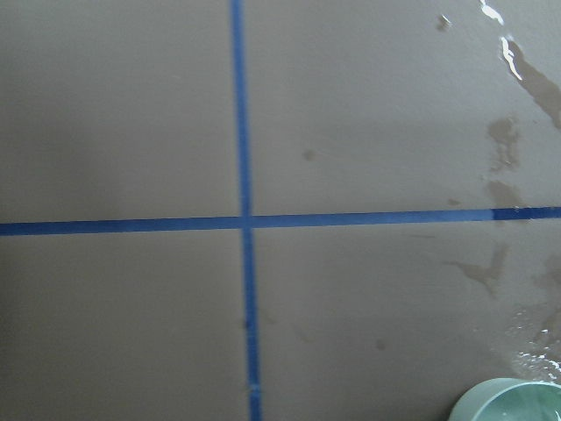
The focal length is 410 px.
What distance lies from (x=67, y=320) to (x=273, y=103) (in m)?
0.237

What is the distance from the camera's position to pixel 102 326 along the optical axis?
0.317 metres

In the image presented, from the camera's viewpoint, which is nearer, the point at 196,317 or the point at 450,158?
the point at 196,317

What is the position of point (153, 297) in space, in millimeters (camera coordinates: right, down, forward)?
(-100, 67, 322)

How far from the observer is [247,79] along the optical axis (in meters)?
0.339

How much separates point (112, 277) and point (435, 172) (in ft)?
0.912

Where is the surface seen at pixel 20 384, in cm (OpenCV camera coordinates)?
(-19.8, 13.1, 30.8)

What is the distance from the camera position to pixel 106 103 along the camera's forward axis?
32.9cm

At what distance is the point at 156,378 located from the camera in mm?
317

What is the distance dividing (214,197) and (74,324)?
14.5cm

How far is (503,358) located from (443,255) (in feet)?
0.325

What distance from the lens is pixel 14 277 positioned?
0.314 meters

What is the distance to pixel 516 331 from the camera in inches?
13.47

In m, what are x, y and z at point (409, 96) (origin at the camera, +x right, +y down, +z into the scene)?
(0.110, -0.099, 0.349)

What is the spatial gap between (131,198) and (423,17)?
0.957 ft

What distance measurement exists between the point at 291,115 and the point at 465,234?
17.8 cm

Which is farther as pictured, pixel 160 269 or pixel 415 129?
pixel 415 129

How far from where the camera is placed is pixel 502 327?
341mm

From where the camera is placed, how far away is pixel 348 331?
1.088ft

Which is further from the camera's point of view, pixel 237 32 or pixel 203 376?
pixel 237 32

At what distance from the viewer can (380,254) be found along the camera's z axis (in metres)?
0.339
